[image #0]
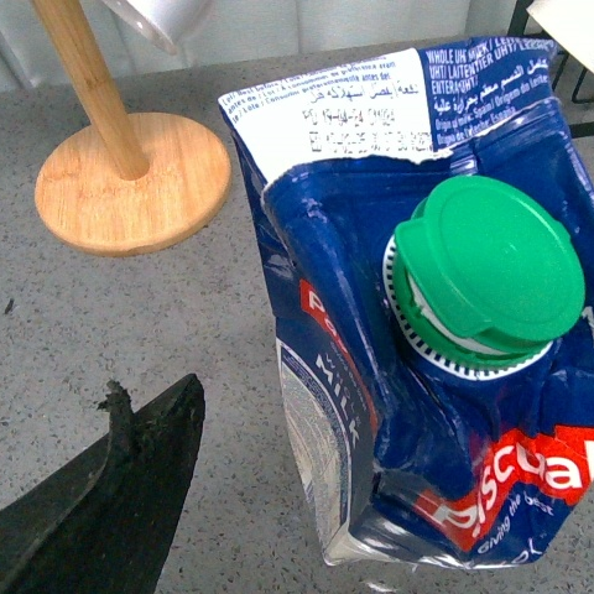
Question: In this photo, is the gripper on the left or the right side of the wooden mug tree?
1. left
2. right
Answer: 2

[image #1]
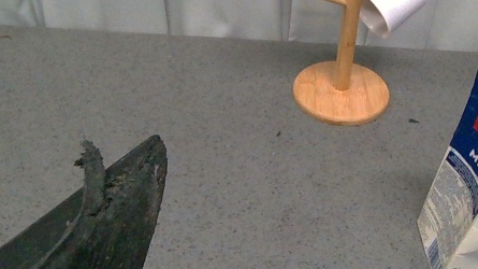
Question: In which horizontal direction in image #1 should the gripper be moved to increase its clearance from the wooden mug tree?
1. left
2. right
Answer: 1

